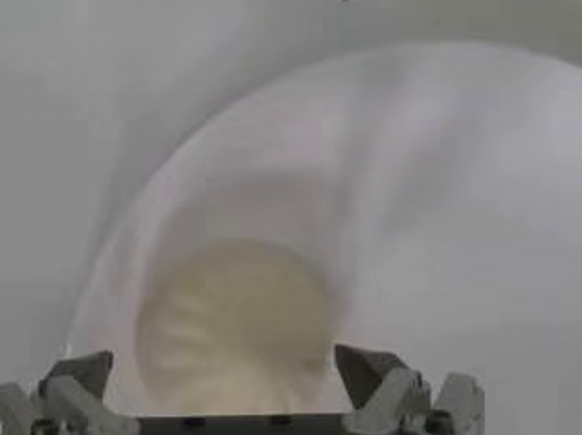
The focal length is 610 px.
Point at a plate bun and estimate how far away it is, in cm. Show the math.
Pixel: (234, 325)
Edges: (138, 327), (333, 327)
Apparent size = 333 − 138 = 195 px
Physical size ≈ 7.8 cm
Distance from the camera = focal length × physical size / apparent size = 610 × 7.8 / 195 = 24.4 cm
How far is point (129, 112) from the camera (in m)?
0.285
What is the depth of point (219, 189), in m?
0.258
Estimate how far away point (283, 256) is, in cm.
25.6
